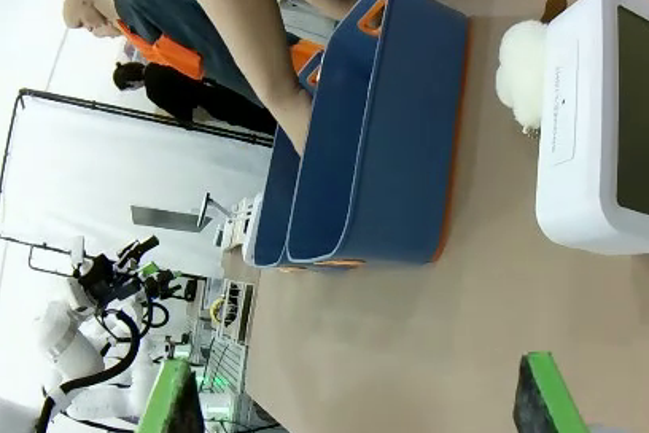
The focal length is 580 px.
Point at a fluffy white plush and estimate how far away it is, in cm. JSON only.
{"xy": [522, 46], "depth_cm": 38.5}
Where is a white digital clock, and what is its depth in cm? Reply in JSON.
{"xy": [614, 134], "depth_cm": 25.3}
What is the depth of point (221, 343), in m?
2.280
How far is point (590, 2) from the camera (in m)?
0.273
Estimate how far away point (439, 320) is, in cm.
49.6
